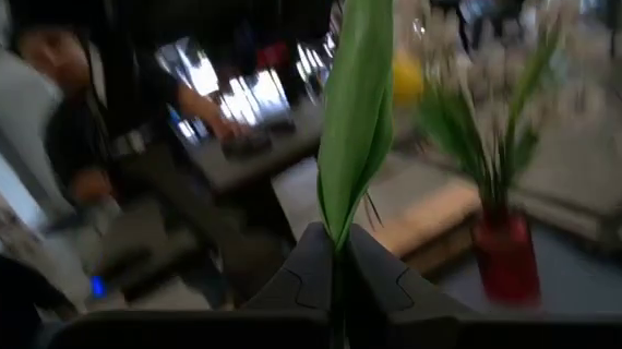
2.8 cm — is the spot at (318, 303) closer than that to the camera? No.
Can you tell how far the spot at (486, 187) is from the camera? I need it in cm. Depth: 36.3 cm.
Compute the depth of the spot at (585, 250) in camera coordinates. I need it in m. Its depth is about 0.425 m.
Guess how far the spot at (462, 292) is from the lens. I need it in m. That's 0.438 m.
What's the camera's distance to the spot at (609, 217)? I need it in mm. Roughly 420 mm.
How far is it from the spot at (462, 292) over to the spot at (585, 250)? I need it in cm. It comes to 15.1 cm.
